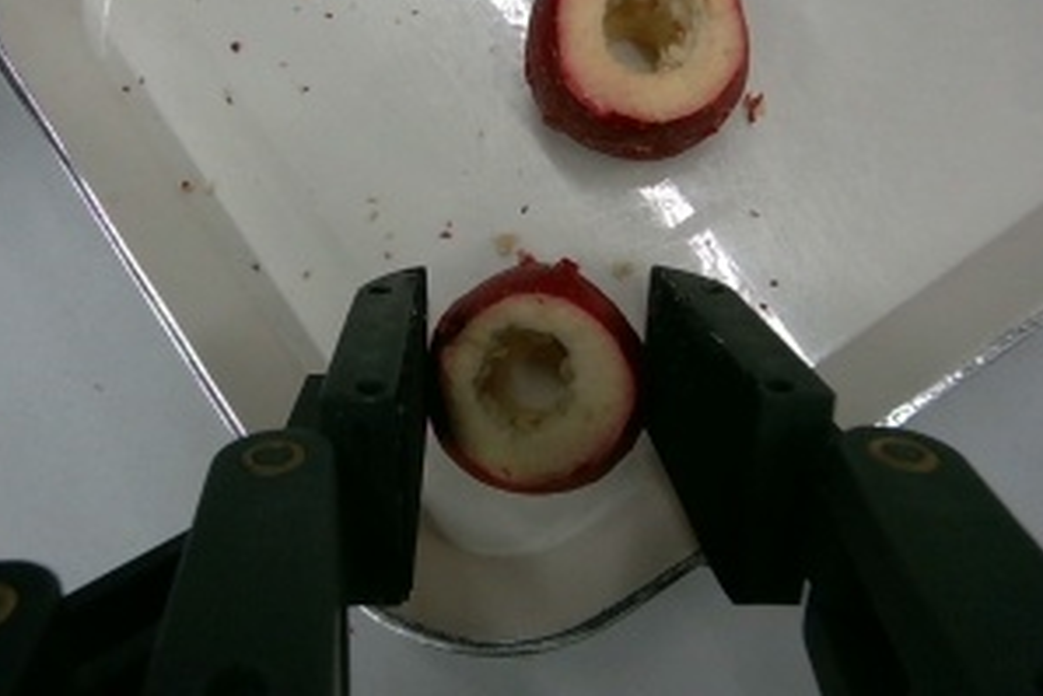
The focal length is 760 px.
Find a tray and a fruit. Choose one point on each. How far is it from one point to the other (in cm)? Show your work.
Tray: pixel (306, 145), depth ≈ 12.6 cm
Fruit: pixel (638, 40), depth ≈ 10.6 cm
Difference in the image plane ≈ 5.2 cm
Depth difference = 12.6 − 10.6 = 2.0 cm
Straight-line distance = √(difference in the image plane² + depth difference²) = √(5.2² + 2.0²) = 5.6 cm
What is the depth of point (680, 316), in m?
0.084
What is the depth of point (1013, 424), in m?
0.109
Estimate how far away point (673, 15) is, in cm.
10.4
